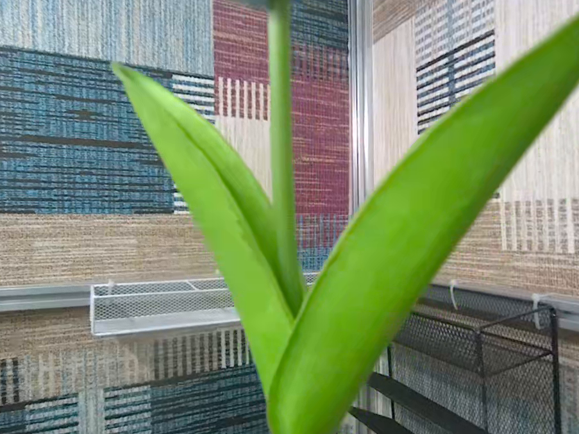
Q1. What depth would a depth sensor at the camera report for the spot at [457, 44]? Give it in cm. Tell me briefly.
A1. Roughly 64.9cm.

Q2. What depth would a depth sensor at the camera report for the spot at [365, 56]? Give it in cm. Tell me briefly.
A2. Roughly 85.2cm.

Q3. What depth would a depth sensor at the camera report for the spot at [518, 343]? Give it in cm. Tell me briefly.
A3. Roughly 51.7cm.

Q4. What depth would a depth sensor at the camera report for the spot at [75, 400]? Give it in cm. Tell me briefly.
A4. Roughly 65.2cm.

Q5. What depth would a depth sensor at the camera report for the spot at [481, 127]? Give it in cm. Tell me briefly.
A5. Roughly 7.9cm.

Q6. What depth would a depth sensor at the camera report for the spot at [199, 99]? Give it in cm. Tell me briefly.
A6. Roughly 73.8cm.

